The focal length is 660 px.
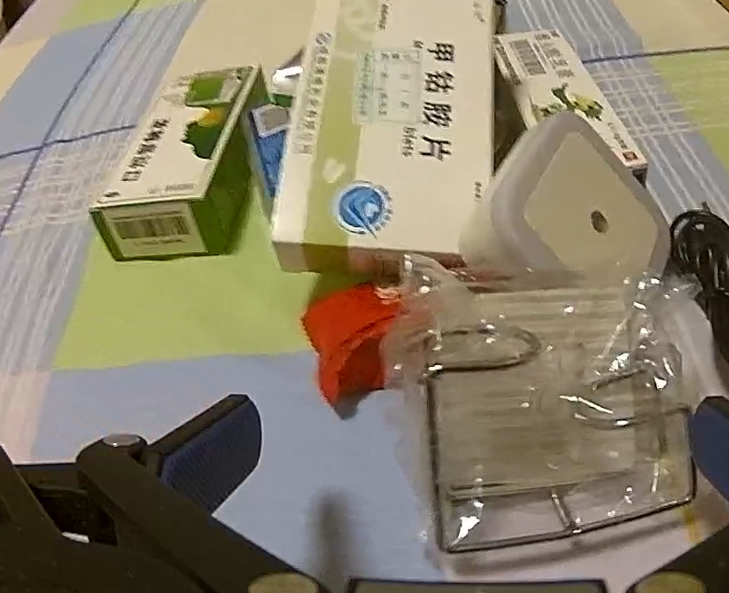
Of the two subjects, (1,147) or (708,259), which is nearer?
(708,259)

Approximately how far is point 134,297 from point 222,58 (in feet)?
0.619

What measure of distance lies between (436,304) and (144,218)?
0.154 m

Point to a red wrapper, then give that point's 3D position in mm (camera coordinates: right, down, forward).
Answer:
(354, 333), at (-3, 12, 209)

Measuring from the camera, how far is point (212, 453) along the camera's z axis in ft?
0.405

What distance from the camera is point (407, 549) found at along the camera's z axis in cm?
17.9

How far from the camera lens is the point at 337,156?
8.65 inches

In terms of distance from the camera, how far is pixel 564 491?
0.536 feet

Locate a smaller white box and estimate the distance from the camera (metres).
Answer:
(567, 85), 0.271 metres

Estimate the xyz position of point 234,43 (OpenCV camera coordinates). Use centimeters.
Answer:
(-8.7, -15.6, 39.5)

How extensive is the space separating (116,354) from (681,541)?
0.207 metres

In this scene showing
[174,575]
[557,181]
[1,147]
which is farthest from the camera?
[1,147]

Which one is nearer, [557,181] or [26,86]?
[557,181]

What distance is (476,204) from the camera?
0.213m

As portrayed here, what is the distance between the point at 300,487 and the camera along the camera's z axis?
7.78 inches

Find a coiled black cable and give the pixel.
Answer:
[726,298]

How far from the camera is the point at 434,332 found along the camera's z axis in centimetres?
15.4

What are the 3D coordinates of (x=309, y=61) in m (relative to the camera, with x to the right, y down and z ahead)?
(-0.022, -0.085, 0.232)

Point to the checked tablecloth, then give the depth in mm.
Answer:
(3, 245), 306 mm

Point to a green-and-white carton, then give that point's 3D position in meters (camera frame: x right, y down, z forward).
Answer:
(182, 165), at (-0.078, -0.053, 0.269)

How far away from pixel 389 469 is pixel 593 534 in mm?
63

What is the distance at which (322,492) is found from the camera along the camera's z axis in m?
0.195

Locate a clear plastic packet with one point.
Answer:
(554, 431)
